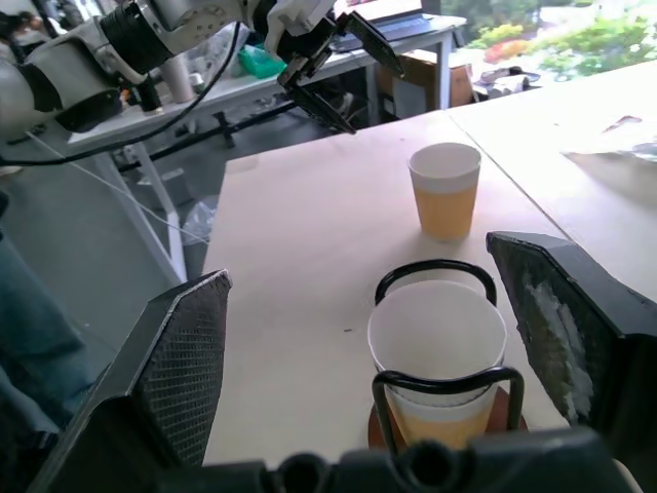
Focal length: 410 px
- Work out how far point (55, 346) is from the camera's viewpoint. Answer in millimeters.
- 918 millimeters
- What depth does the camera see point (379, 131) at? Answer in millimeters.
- 691 millimeters
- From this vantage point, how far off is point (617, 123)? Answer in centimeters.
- 51.3 centimeters
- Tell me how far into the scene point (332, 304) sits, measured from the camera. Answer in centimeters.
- 38.0 centimeters
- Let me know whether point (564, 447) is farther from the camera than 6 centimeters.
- no
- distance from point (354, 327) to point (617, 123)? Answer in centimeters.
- 44.7 centimeters
